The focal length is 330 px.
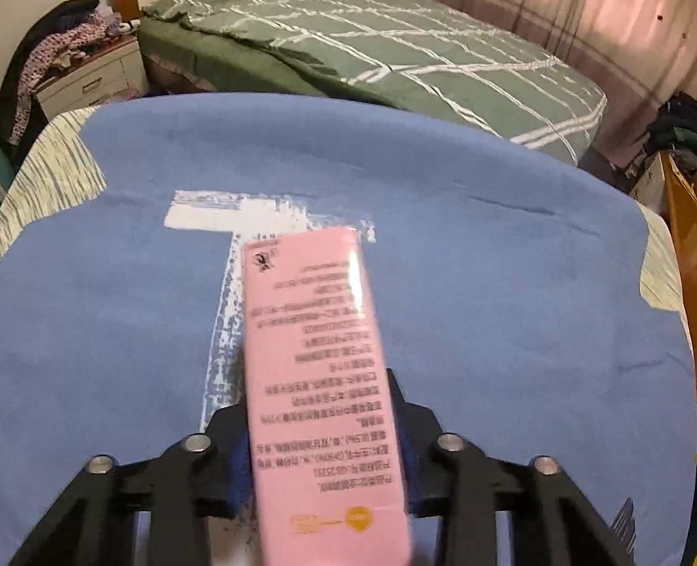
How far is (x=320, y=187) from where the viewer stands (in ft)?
0.62

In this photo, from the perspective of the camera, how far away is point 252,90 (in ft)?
2.68

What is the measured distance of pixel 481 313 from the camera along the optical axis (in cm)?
16.1

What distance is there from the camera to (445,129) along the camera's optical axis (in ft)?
0.67

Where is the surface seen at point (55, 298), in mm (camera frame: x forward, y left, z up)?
(134, 166, -6)

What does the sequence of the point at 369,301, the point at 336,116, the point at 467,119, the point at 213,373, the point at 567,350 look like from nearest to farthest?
the point at 369,301, the point at 213,373, the point at 567,350, the point at 336,116, the point at 467,119

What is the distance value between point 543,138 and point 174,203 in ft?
2.64

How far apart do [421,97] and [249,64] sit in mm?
525

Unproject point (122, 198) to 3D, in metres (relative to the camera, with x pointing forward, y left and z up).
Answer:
(0.171, 0.143, 0.057)

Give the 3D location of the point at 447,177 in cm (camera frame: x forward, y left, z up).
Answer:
(19.9, -6.4, 6.8)

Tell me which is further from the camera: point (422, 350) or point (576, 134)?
point (576, 134)

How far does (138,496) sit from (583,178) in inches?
12.77

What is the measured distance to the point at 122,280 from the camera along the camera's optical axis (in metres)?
0.15

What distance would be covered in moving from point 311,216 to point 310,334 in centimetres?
10.1

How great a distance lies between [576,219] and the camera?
0.655 ft

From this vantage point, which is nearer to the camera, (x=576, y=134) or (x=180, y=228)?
(x=180, y=228)

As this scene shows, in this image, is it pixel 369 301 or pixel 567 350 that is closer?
pixel 369 301

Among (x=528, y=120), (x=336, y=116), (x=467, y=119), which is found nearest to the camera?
(x=336, y=116)

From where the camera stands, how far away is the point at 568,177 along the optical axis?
209 mm

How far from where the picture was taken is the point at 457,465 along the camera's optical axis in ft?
0.22

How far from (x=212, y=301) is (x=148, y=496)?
0.10m

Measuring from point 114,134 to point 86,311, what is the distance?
146mm

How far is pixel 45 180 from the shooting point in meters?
0.17
